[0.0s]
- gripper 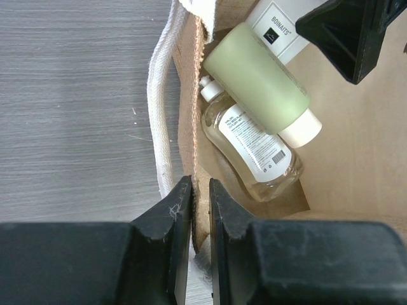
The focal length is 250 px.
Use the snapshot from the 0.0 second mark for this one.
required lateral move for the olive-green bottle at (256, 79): right
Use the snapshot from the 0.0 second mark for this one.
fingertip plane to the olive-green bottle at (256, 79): 15.1cm
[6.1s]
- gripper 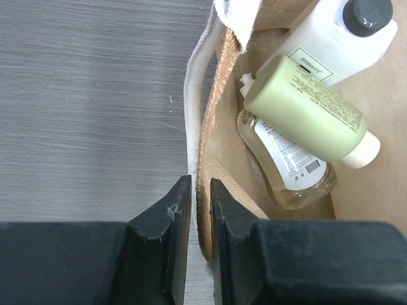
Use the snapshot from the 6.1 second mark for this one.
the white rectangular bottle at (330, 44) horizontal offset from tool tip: right by 11.8cm
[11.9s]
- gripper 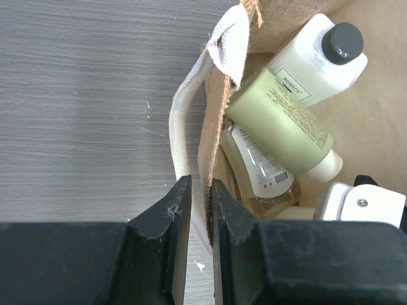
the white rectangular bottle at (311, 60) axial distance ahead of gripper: 14.1cm
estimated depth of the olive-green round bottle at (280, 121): 27.2cm
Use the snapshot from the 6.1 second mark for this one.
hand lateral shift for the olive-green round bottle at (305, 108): right by 10.5cm
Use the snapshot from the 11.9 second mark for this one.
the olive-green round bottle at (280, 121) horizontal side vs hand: right
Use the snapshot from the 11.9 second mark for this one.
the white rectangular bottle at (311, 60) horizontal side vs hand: right
